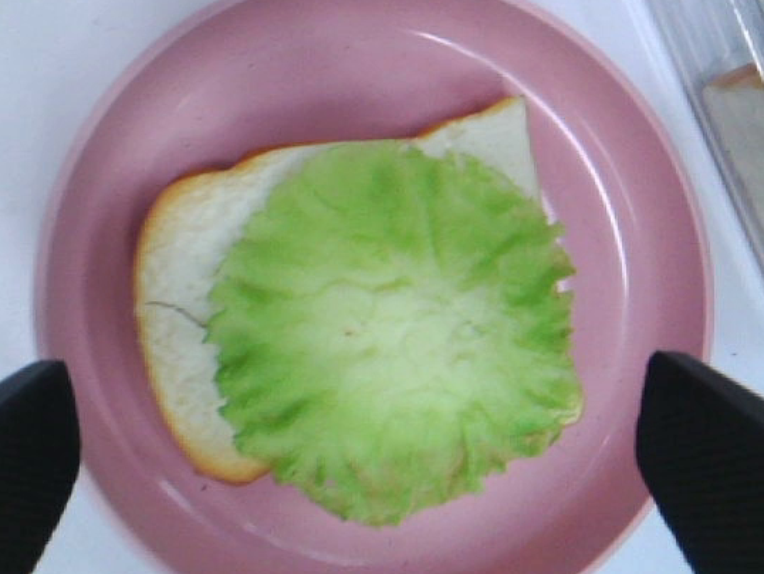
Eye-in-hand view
The bread slice at [195, 220] lies ahead of the gripper tips, along the gripper axis, by 9.2 centimeters.
In my own camera frame, to point at the plate at [340, 53] I have to go up.
The left-right offset of the plate at [340, 53] with respect to the end effector is 0.4 centimeters to the left.
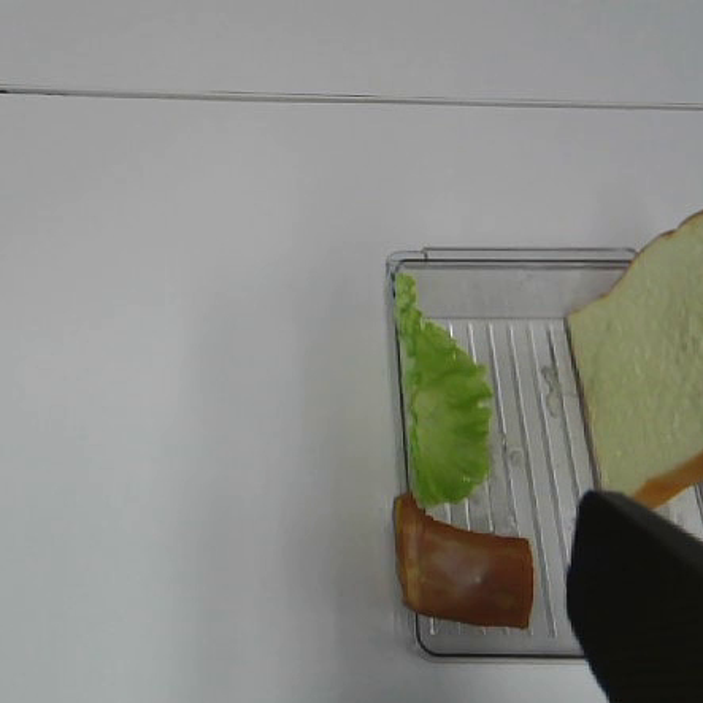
The tray at [503, 300] lies ahead of the gripper tips, along the gripper axis, by 30.8 centimeters.
The left-right offset of the lettuce at [446, 392] with respect to the end effector is 9.3 centimeters to the right.
